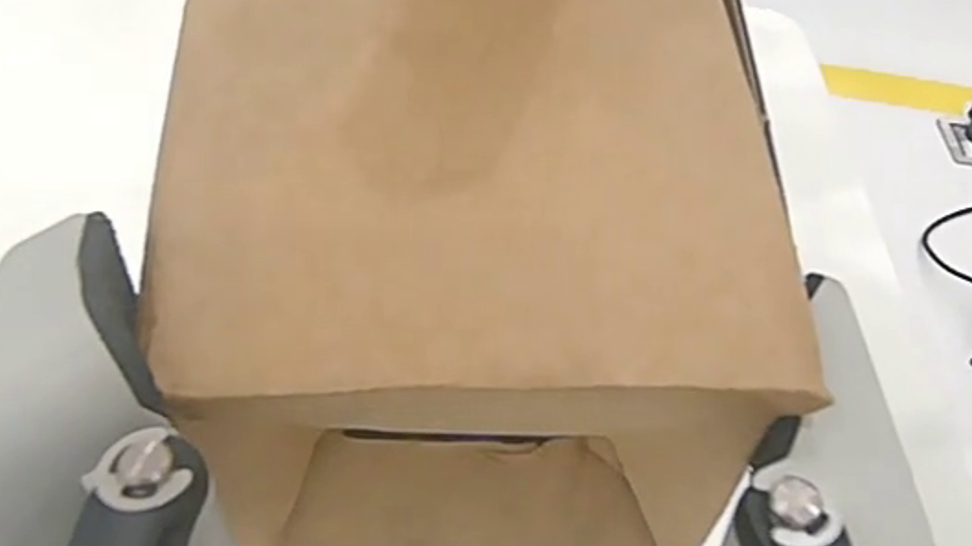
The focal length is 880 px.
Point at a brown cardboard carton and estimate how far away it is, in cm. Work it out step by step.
Position in the image: (478, 307)
Endpoints: (149, 228), (787, 228)
Apparent size = 787 - 149 = 638 px
Physical size ≈ 7.8 cm
Distance = focal length · physical size / apparent size = 880 · 7.8 / 638 = 10.8 cm
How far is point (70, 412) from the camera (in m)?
0.09
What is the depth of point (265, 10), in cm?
12.7
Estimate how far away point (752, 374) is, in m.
0.10
